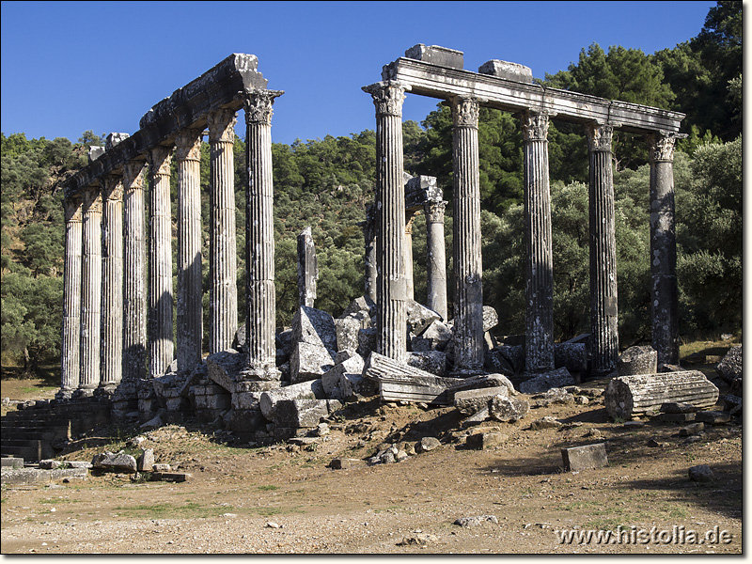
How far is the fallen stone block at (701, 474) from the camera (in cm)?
1118.0
